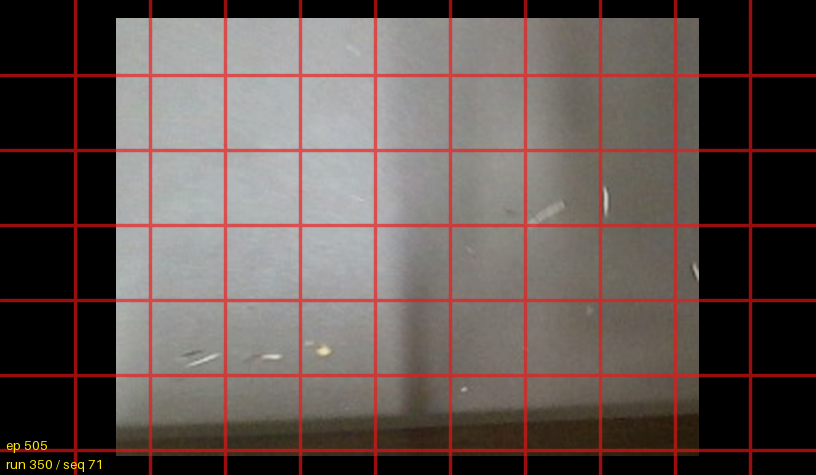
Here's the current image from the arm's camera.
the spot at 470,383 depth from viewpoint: 328 mm
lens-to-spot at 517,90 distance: 307 mm
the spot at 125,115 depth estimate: 315 mm
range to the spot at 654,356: 322 mm
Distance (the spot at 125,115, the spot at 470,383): 163 mm
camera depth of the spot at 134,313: 329 mm
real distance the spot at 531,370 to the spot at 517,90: 111 mm
